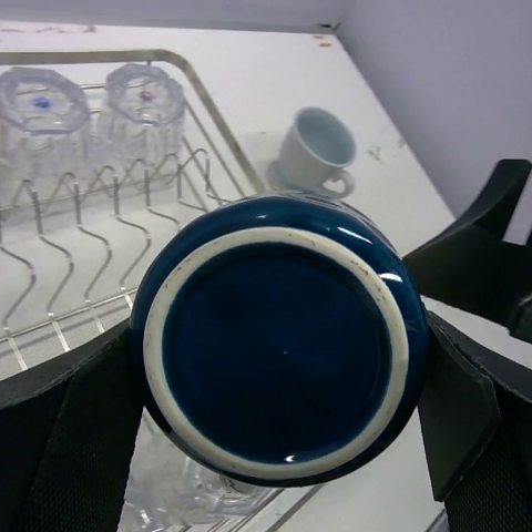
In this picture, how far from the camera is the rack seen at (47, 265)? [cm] 38.0 cm
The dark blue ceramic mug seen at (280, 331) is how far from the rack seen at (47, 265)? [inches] 13.8 in
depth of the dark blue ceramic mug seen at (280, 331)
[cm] 11.2 cm
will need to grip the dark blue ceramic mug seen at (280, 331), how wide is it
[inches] 3.1 in
